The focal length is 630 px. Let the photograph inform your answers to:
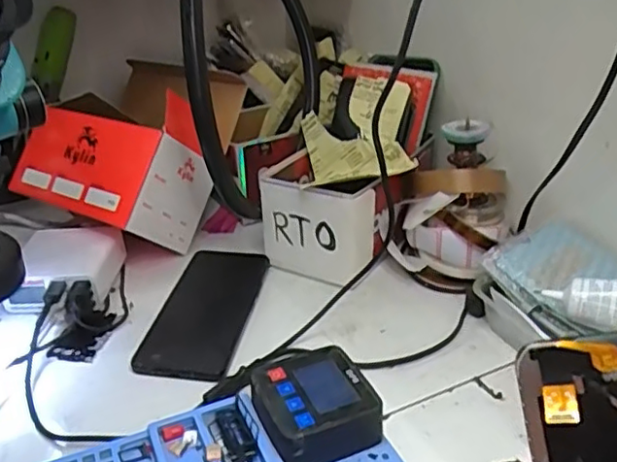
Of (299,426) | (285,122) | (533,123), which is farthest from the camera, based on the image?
(285,122)

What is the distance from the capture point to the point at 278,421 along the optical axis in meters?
0.378

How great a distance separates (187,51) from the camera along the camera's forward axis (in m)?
0.475

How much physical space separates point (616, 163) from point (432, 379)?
219mm

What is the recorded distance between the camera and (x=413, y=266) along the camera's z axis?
0.569 m

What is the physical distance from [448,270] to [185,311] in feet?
0.770

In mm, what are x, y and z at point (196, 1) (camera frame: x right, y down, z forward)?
(-84, -173, 468)

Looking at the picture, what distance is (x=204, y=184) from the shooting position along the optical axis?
613 millimetres

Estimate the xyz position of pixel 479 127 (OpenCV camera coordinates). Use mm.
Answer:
(147, -89, 550)

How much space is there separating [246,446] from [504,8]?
50.9cm

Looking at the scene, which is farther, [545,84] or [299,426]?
[545,84]

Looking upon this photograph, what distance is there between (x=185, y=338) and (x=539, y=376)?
1.156 feet

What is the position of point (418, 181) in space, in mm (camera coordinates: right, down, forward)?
(99, -44, 574)

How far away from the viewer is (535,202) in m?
0.530

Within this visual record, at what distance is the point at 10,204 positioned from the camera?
70.5cm

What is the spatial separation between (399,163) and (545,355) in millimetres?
405

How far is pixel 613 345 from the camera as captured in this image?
0.595ft

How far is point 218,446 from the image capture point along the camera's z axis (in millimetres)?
383

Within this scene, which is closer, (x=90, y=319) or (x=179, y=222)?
(x=90, y=319)

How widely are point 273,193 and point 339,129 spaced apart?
9.6 cm

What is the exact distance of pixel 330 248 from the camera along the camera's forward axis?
1.830 feet

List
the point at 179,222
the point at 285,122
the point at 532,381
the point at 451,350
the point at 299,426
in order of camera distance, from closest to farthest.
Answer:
the point at 532,381, the point at 299,426, the point at 451,350, the point at 179,222, the point at 285,122

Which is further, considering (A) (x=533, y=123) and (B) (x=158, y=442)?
(A) (x=533, y=123)
